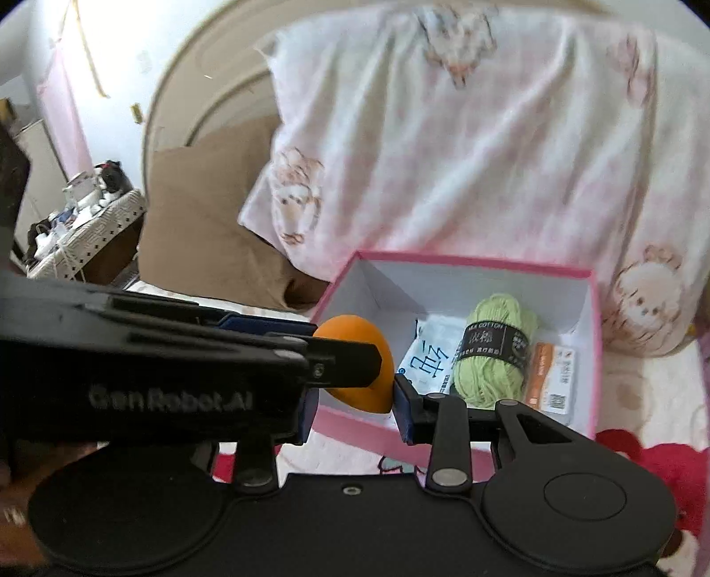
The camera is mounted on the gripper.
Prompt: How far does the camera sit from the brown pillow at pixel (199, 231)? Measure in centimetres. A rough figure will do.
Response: 59 centimeters

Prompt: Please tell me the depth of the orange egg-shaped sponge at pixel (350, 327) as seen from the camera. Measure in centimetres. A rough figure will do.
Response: 15 centimeters

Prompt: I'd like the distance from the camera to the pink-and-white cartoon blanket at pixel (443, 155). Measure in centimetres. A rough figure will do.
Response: 33 centimeters

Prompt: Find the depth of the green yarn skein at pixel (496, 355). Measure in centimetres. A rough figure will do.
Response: 29 centimeters

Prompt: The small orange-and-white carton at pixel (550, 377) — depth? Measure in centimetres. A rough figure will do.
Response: 29 centimeters

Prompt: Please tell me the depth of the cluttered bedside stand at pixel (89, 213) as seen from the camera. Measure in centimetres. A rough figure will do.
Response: 116 centimeters

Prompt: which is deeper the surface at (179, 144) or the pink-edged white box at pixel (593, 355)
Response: the surface at (179, 144)

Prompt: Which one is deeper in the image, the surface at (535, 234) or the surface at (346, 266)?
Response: the surface at (346, 266)

